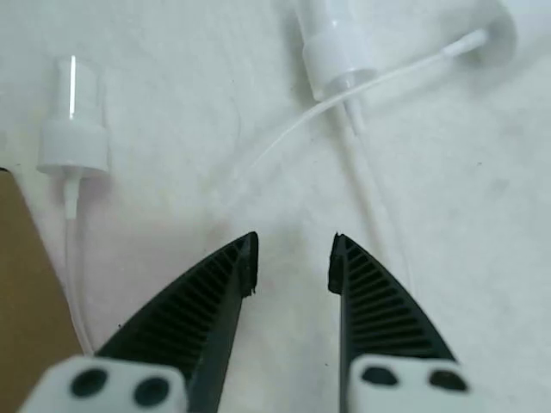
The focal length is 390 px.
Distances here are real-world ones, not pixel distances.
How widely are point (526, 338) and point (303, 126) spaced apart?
0.373 feet

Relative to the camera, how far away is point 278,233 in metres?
0.15

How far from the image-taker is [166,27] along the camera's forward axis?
161mm

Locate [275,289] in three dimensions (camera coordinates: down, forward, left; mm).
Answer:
(32, 150, 3)

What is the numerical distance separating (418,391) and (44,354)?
12.0 cm

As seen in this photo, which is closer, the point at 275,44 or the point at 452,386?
the point at 452,386

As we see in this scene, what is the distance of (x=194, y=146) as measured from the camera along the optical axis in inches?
6.15

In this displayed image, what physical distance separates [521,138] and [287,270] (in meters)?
0.10

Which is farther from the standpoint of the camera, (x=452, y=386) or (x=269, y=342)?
(x=269, y=342)

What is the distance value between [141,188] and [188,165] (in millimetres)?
21

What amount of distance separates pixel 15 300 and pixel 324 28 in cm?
13.6

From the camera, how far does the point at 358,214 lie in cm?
14.9

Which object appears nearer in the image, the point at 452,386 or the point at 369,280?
the point at 452,386

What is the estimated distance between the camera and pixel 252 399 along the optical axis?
148mm

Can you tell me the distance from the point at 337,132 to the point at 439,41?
5.3 centimetres

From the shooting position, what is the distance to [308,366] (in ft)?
0.48

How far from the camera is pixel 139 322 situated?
89 millimetres

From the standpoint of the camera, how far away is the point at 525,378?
14.1 centimetres

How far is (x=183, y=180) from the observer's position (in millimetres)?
156

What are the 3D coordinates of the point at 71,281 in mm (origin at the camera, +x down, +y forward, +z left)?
(30, 156, 85)

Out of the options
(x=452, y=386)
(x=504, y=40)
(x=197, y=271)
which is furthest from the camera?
(x=504, y=40)

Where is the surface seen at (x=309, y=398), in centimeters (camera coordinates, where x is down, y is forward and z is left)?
(7.2, 14.7, -1.0)

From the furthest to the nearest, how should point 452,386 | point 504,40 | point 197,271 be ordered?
point 504,40 → point 197,271 → point 452,386
